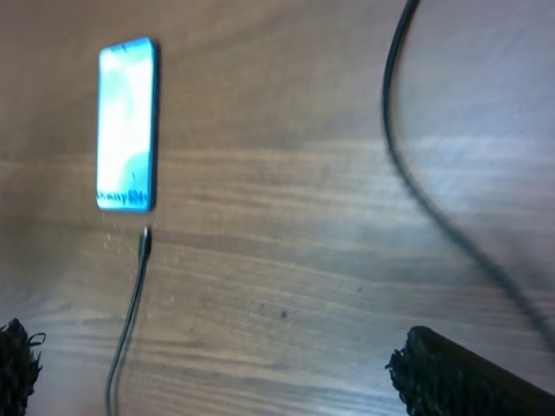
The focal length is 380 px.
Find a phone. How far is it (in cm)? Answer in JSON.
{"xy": [127, 59], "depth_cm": 35.2}
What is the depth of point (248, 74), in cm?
29.6
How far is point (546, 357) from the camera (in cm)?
19.9
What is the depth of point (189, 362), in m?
0.33
